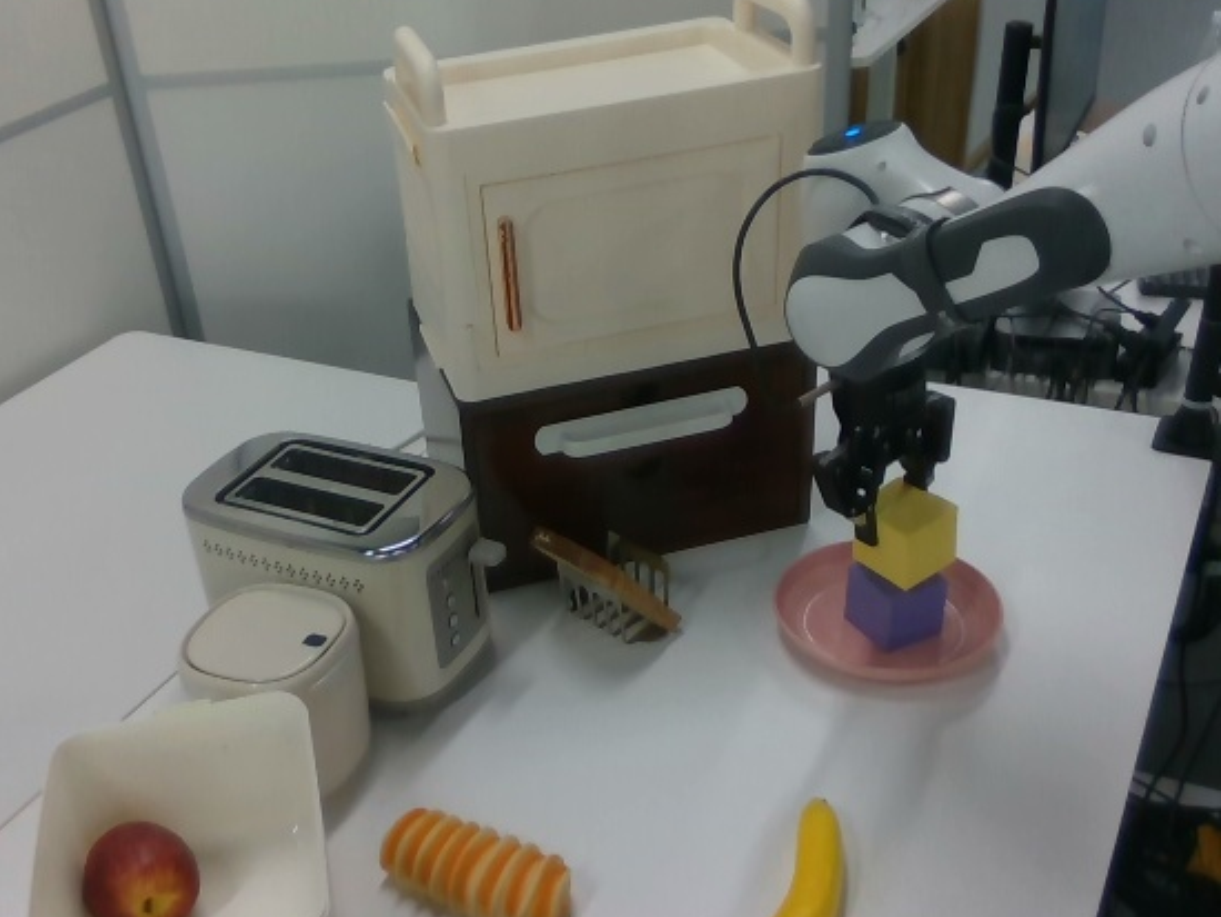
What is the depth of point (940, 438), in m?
1.155
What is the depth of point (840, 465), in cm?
110.4
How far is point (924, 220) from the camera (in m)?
0.919
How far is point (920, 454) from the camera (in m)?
1.141
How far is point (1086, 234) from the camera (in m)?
0.749
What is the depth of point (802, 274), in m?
0.923
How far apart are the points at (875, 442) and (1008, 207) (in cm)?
36.3
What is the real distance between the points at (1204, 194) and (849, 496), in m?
0.457
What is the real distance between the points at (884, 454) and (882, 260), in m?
0.286
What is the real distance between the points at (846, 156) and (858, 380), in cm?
18.6
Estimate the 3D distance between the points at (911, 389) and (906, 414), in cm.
2.1
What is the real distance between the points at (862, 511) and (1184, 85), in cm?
49.0
